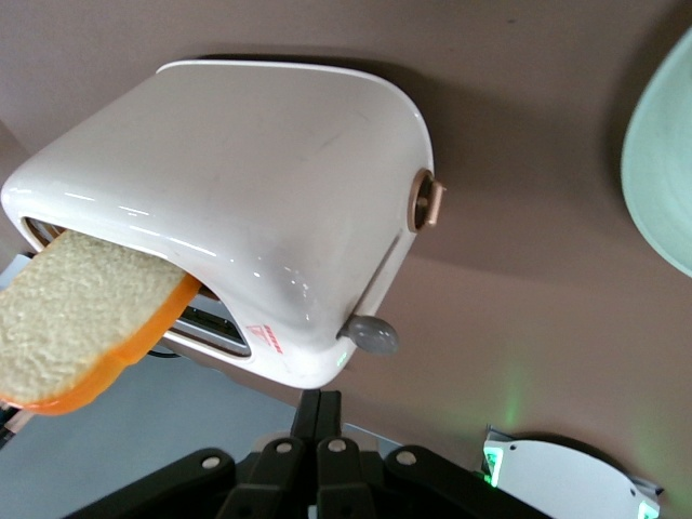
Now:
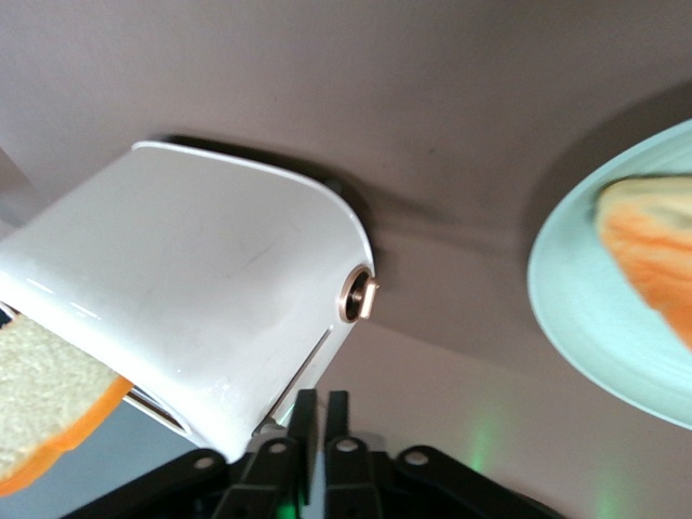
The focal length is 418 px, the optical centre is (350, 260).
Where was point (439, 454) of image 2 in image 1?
on the gripper
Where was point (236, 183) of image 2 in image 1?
[288, 82]
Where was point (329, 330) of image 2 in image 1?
[398, 236]
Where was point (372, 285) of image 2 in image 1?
[440, 188]
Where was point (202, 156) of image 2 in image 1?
[242, 64]
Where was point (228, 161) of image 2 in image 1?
[273, 66]
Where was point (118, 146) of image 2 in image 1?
[135, 77]
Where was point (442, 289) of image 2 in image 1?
[504, 198]
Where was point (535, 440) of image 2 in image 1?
[588, 368]
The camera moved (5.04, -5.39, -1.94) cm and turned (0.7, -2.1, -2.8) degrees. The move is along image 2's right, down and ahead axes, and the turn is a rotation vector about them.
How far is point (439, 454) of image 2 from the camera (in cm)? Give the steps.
In image 1: it moves with the camera, so can't triangulate
Depth by eye ≈ 10.2 cm
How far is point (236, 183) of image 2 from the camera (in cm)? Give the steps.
In image 1: (288, 82)
Lens distortion: small
With the camera's turn undone = (288, 82) rotated by (-0.7, 2.1, 2.8) degrees = (312, 86)
Shift in y = 86 - 183 = -97 px
Pixels from centre = 86 - 260 = -174 px
Depth = (focal length * move down - pixels from centre * move ahead) / shift = (418 * (-5.39) - (-174) * (-1.94)) / (-97) = (-2253.02 - 337.56) / (-97) = -2590.58 / (-97) = 26.7 cm
